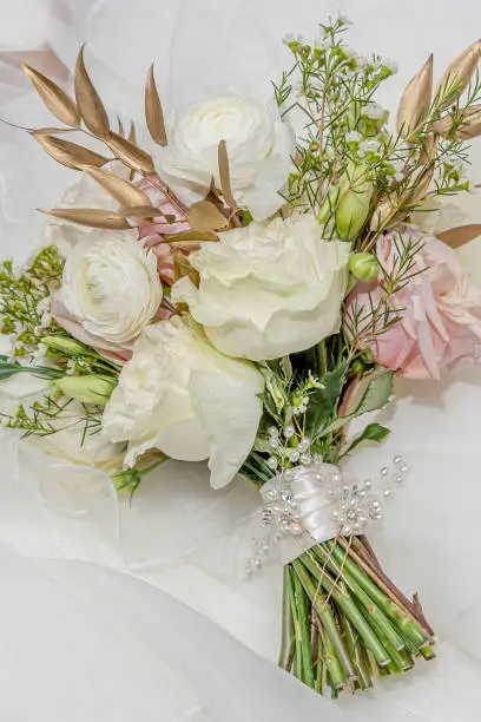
| the green flower bud located at (354, 203) long side | 3.6 cm |
| width across the satin ribbon wrap located at (307, 505) | 4.8 cm |
| the flower stem located at (325, 622) breadth | 0.6 cm |
| the green flower bud located at (354, 203) - width | 1.4 cm |
| estimated width of the white peony-like bloom located at (269, 288) | 8.1 cm |
| real length of the gold painted leaf located at (90, 100) | 4.5 cm |
